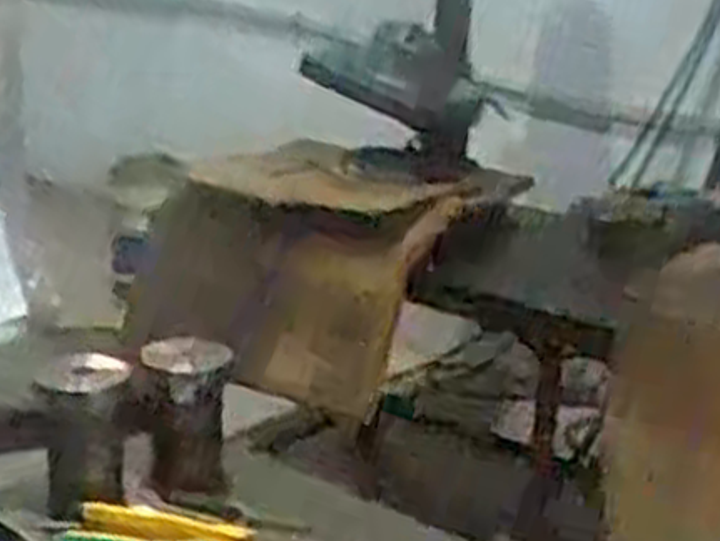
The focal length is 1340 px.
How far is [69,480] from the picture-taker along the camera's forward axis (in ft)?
3.274

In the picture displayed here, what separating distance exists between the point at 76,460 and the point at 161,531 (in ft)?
0.428

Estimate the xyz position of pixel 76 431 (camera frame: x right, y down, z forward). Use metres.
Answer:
(-0.208, 0.118, 0.977)

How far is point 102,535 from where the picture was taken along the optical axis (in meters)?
0.897

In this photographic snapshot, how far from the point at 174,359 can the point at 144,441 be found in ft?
0.206

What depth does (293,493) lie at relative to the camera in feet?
3.233

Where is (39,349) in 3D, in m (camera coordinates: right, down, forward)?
(-0.241, 0.060, 1.003)

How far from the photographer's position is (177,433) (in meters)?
0.961

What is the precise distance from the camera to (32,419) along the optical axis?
0.998 meters

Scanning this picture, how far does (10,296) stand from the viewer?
3.271 feet

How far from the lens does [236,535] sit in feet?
2.972

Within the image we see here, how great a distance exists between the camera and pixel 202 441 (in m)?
0.966

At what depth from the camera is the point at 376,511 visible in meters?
0.978

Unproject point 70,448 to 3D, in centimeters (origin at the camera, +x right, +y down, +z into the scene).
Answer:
(-21.5, 13.2, 99.1)
